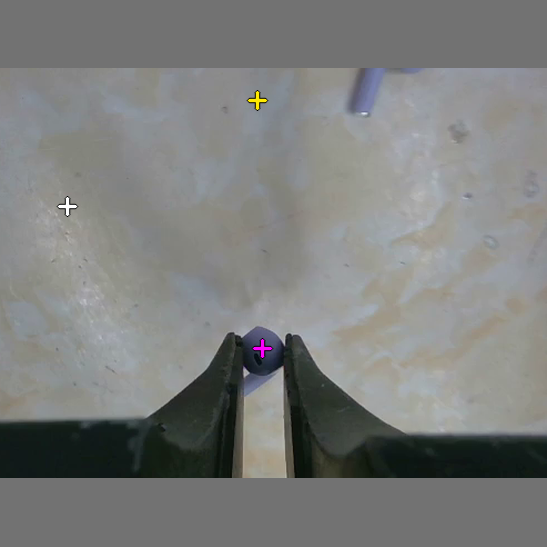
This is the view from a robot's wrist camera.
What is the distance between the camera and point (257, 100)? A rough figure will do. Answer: Around 14 cm.
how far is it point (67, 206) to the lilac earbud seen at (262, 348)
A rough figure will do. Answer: Estimated: 8 cm.
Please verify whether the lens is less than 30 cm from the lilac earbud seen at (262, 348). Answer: yep
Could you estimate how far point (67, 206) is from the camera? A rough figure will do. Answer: Looks like 15 cm.
